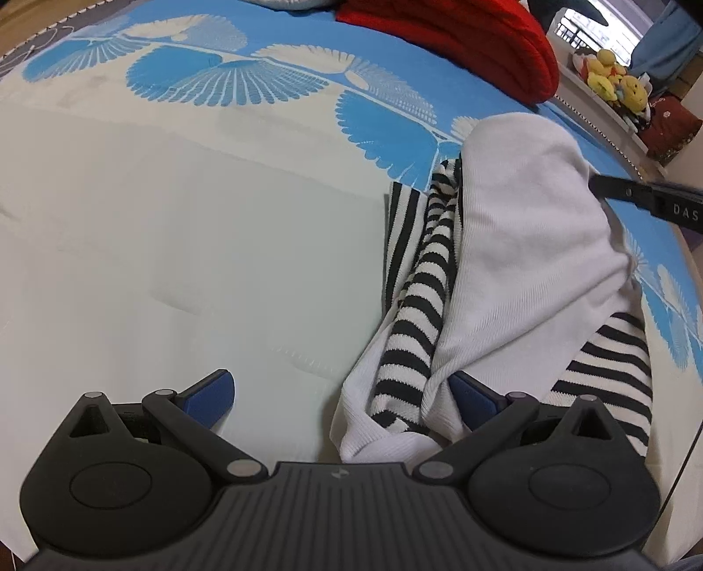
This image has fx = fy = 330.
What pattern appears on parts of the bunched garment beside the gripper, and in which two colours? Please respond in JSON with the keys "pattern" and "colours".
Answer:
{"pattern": "stripes", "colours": ["black", "white"]}
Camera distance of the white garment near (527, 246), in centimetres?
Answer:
16.7 centimetres
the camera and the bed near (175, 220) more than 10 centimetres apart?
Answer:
Yes
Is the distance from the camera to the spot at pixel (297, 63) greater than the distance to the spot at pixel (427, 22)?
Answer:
No
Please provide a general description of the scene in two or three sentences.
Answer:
A black two-fingered gripper is positioned over a broad, pale surface decorated with blue and white designs, with a bunched white garment bearing black stripes on the right. Behind it lies a folded red textile. Yellow plush toys are visible near a bright window in the upper right.
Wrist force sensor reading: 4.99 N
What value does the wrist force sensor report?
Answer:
The wrist force sensor reports 4.99 N.
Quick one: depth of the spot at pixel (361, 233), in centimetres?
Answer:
24.1 centimetres
